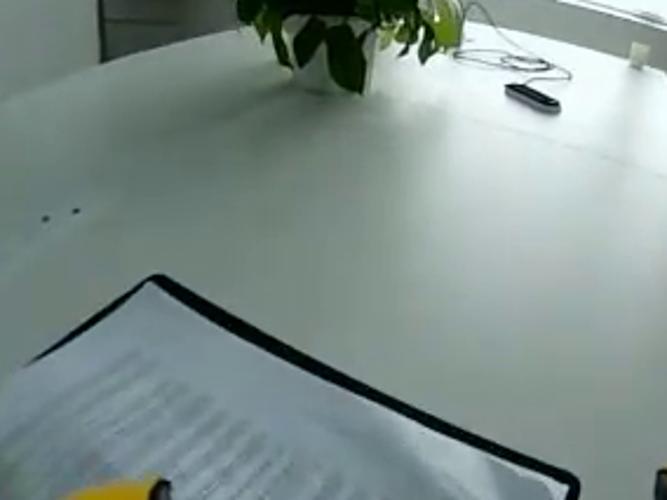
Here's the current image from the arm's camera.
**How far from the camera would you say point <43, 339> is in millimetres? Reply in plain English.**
The z-distance from the camera to point <43, 339> is 303 millimeters.

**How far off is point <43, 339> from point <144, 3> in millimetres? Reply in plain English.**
Straight-line distance, point <144, 3> to point <43, 339>: 3300 millimeters.

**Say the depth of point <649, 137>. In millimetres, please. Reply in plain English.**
In camera coordinates, point <649, 137> has a depth of 701 millimeters.

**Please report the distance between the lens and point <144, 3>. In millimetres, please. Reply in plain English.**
Measured from the camera, point <144, 3> is 2895 millimeters away.

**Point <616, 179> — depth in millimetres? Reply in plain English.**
The z-distance from the camera to point <616, 179> is 538 millimeters.

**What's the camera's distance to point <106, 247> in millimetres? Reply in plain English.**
The depth at point <106, 247> is 395 millimeters.

